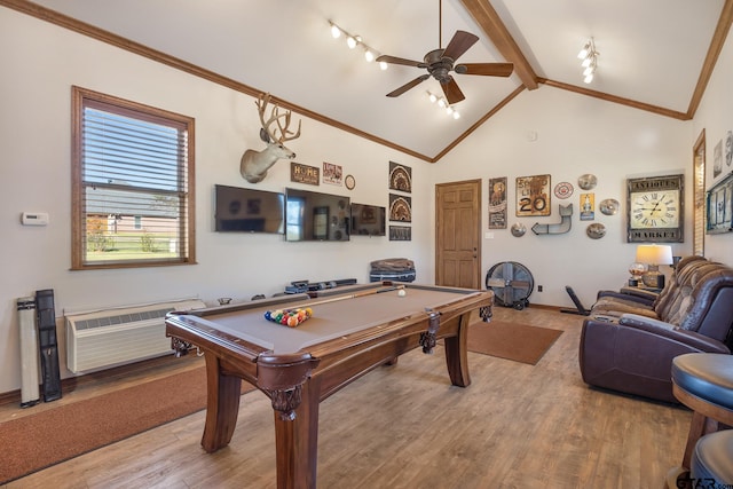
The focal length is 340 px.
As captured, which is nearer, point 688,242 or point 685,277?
point 685,277

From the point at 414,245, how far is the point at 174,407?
5.13 meters

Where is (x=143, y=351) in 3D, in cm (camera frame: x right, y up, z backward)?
(-193, -92, -291)

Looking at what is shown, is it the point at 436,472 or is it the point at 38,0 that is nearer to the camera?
the point at 436,472

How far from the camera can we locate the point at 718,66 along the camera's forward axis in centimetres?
320

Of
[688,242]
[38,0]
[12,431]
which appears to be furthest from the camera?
[688,242]

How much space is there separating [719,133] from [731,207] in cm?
107

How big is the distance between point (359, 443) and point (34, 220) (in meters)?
2.93

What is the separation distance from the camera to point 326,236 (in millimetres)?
4883

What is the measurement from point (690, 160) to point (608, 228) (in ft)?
4.35

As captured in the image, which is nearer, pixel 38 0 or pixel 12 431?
pixel 12 431

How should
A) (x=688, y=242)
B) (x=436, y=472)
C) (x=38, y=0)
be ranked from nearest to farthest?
(x=436, y=472), (x=38, y=0), (x=688, y=242)

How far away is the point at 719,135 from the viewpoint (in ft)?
10.2

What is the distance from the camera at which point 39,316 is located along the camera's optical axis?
8.34 feet

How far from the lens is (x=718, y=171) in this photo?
10.2 ft

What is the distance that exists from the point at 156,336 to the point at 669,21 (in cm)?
557

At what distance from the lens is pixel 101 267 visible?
2918 millimetres

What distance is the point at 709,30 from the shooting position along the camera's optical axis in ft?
10.0

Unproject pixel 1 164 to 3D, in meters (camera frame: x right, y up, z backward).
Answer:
(-2.68, 0.59, -2.47)

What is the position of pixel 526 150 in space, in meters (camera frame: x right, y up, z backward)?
(2.93, 1.72, -6.16)

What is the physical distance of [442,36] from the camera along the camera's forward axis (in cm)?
426

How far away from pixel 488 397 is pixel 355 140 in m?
4.21

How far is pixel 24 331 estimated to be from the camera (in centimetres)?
247
